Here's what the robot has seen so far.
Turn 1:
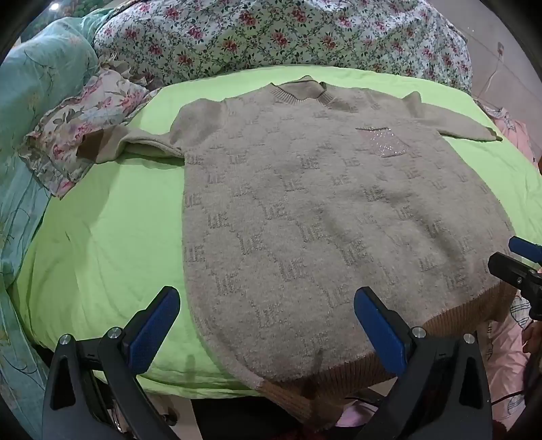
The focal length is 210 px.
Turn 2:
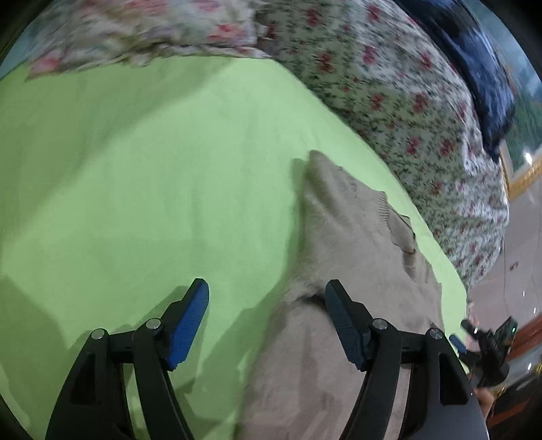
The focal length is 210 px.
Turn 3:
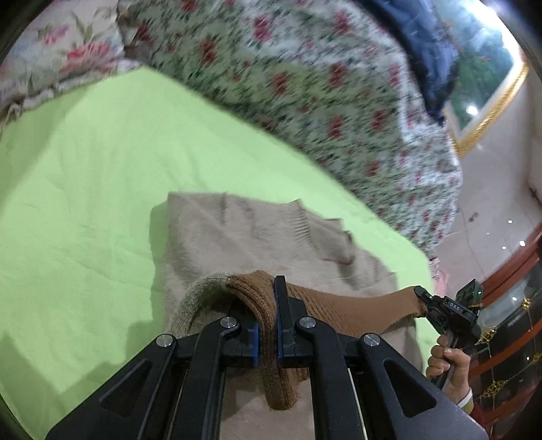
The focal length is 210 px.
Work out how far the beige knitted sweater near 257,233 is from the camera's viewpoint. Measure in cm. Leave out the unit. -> 22.9
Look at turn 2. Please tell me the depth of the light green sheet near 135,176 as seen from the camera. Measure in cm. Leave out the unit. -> 13.1
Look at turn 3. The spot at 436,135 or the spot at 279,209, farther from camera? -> spot at 436,135
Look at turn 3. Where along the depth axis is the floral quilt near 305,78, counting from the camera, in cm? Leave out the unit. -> 25.4
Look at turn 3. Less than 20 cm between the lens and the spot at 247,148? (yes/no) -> No.
